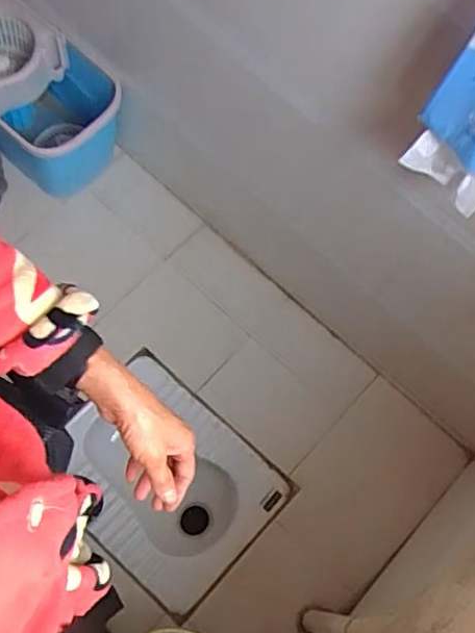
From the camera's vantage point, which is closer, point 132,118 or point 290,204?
point 290,204

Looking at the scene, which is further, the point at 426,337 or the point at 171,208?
the point at 171,208

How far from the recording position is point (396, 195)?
3.994 ft

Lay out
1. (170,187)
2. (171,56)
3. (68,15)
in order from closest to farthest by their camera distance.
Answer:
1. (171,56)
2. (68,15)
3. (170,187)

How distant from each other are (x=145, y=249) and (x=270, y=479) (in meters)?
0.725

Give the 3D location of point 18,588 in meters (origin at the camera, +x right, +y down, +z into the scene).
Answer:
(-0.127, 0.158, 0.335)

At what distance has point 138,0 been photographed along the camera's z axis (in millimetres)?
1305

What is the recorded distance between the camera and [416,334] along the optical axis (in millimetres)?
1483

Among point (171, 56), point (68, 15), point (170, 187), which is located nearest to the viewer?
point (171, 56)

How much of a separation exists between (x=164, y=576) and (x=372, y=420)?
2.225ft

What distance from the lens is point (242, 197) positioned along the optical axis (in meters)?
1.569

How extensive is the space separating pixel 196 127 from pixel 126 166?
1.188 feet

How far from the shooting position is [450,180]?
919 millimetres

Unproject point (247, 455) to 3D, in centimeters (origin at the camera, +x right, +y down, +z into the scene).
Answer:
(2.5, 35.6, 153.8)

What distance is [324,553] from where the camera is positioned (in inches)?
57.90

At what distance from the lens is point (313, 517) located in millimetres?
1525

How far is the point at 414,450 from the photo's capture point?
1.608 m

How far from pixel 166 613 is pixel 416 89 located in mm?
1200

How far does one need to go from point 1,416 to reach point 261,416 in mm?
1249

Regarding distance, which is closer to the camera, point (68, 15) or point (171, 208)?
point (68, 15)

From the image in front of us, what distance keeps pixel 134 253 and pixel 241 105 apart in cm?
58.0

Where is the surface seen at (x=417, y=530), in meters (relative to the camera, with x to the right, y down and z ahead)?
(0.444, 0.530, 1.491)

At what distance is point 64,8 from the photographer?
1528 mm
